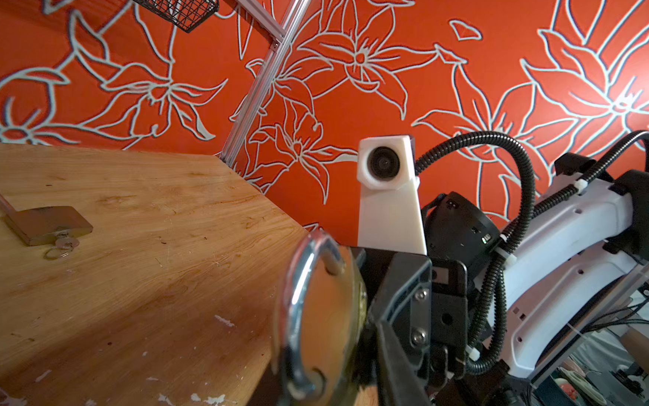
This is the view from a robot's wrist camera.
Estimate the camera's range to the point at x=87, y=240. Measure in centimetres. Around 33.5 cm.
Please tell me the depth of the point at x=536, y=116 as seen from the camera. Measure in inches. It's about 22.0 in away.
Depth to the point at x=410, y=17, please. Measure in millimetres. It's roughly 624 mm from the lens.
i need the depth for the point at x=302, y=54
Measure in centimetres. 73.7 cm or so.
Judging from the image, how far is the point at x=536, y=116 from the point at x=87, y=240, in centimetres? Best guess: 86.4 cm.
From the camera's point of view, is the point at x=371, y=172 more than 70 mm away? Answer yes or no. Yes
